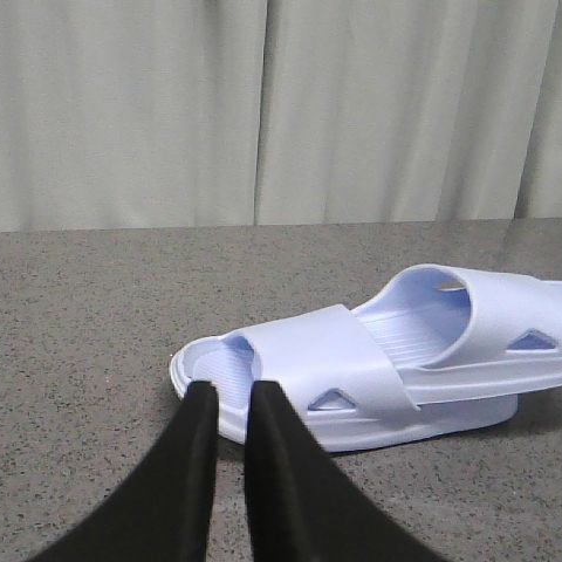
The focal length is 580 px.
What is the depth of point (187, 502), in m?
0.07
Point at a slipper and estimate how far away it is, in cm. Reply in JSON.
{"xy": [450, 385], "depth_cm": 33.4}
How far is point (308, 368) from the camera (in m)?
0.33
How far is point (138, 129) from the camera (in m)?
0.60
